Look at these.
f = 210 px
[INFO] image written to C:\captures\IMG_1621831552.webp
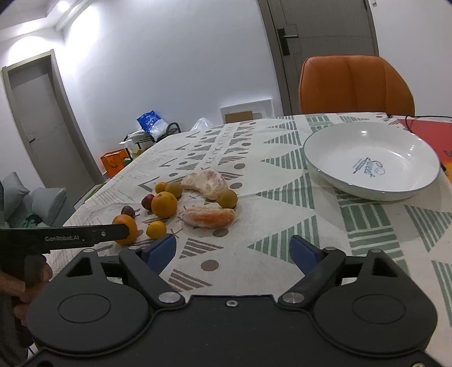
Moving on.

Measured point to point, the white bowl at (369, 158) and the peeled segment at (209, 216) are 10 in apart.
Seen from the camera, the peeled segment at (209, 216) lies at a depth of 10 in.
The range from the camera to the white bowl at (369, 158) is 11 in.
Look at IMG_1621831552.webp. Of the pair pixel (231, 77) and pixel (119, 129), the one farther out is pixel (119, 129).
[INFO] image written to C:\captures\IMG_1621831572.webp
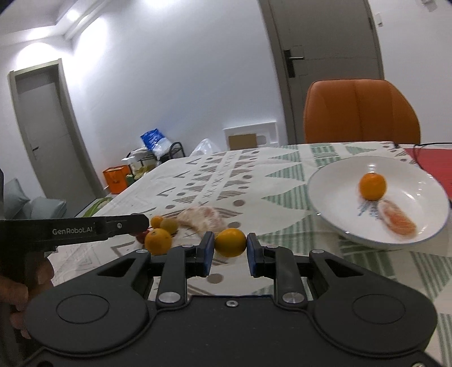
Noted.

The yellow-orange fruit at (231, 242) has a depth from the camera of 5 in.
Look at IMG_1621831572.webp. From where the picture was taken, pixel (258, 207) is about 12 in away.
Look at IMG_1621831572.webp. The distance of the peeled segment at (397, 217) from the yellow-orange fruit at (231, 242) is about 8 in.
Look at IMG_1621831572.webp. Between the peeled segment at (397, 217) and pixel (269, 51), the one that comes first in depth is the peeled segment at (397, 217).
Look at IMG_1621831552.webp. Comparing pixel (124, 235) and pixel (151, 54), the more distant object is pixel (151, 54).
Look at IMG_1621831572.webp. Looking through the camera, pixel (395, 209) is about 8 in away.
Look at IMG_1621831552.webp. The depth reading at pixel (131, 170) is 19 in.
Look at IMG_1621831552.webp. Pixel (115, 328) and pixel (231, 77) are 72 in apart.
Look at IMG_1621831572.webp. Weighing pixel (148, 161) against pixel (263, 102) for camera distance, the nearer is pixel (263, 102).
